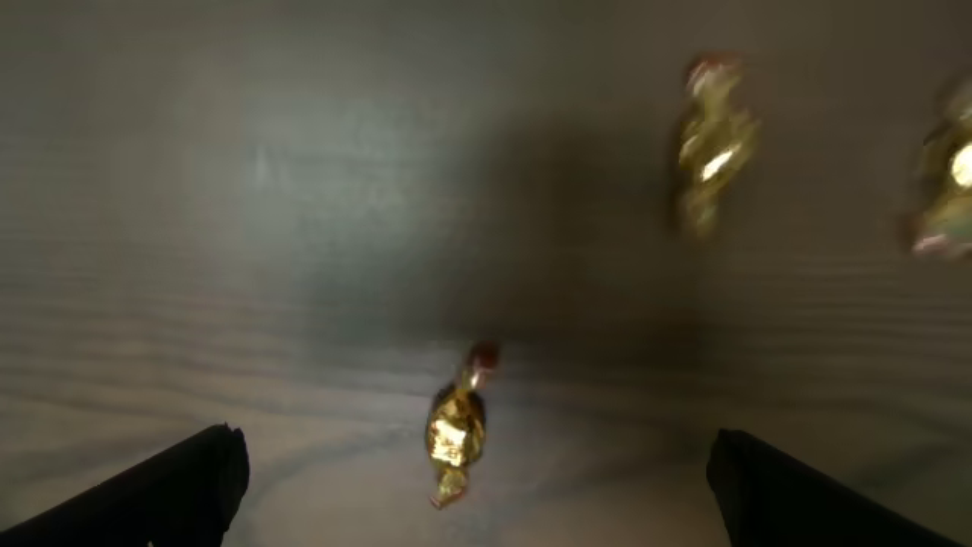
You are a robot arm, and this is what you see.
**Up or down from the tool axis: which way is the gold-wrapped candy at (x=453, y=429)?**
down

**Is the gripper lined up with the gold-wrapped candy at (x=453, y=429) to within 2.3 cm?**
nope

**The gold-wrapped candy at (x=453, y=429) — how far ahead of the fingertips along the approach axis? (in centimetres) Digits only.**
5.2

